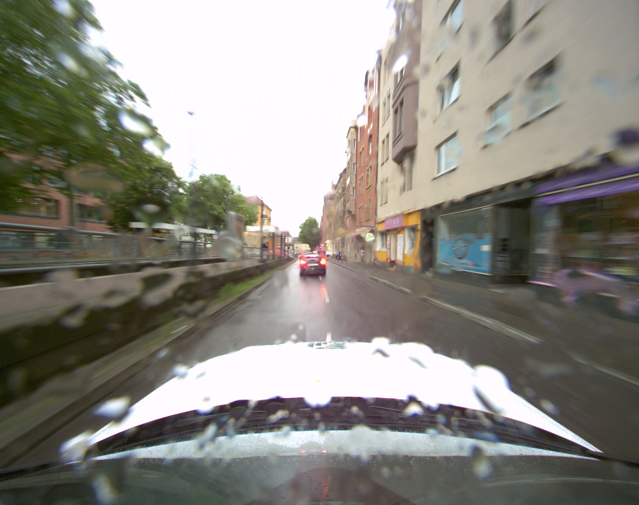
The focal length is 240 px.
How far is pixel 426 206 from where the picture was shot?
12.0 metres

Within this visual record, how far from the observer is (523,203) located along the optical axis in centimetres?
759

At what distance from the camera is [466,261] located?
934 cm

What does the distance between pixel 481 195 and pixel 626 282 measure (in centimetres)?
442

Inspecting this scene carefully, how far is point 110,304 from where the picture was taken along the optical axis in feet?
10.9

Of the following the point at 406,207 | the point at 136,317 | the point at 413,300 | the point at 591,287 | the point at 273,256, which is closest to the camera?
the point at 136,317

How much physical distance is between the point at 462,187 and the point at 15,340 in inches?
441

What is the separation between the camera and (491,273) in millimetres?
8247

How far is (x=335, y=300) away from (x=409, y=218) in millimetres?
9033

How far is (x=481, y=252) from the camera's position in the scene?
28.0 feet

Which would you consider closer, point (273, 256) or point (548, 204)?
point (548, 204)

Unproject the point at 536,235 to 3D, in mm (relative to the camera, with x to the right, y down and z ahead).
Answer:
(5764, -428, 6501)

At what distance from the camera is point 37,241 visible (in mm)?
57085

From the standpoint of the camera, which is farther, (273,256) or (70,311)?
(273,256)

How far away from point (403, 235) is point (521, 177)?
8.71 meters

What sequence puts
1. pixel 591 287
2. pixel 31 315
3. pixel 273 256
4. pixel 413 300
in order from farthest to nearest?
pixel 273 256 > pixel 413 300 > pixel 591 287 > pixel 31 315

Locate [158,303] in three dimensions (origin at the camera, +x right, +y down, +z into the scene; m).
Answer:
(-2.92, 0.91, 4.22)

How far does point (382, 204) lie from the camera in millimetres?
20839

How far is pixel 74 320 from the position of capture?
8.78 feet

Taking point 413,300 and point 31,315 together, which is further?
point 413,300

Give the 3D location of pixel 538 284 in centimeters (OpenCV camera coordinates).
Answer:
(570, 89, 635)

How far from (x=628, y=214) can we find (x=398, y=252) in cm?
999

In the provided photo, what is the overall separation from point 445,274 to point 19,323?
1197cm
